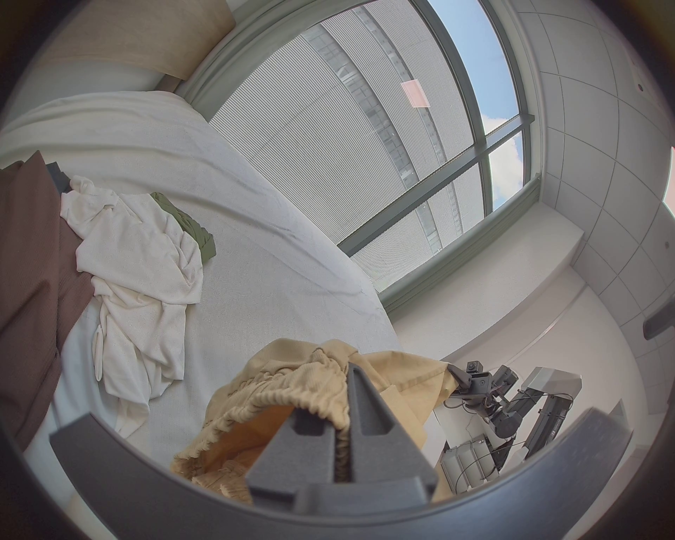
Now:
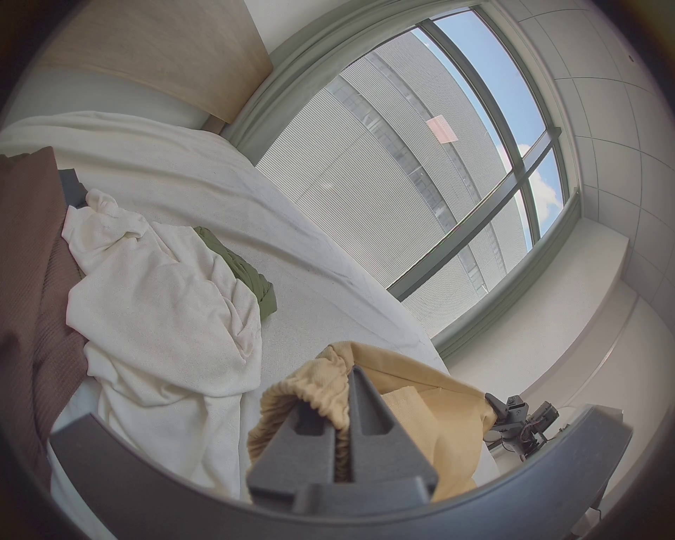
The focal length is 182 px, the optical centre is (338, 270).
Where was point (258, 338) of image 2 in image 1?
[200, 273]
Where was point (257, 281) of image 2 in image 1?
[199, 233]
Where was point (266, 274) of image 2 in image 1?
[209, 227]
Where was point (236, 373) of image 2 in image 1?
[183, 293]
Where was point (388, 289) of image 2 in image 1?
[340, 244]
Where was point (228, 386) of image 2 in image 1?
[177, 299]
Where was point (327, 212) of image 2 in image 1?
[279, 168]
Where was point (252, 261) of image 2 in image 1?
[198, 217]
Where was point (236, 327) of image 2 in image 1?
[182, 264]
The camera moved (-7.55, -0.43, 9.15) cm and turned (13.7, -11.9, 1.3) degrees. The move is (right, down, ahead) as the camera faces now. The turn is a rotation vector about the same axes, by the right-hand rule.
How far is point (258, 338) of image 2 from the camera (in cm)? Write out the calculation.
Same point in image 1: (200, 273)
Lens distortion: too large to triangulate
Estimated depth ≈ 19.5 cm
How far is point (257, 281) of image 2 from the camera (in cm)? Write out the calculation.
Same point in image 1: (199, 233)
Lens distortion: too large to triangulate
Estimated depth ≈ 23.7 cm
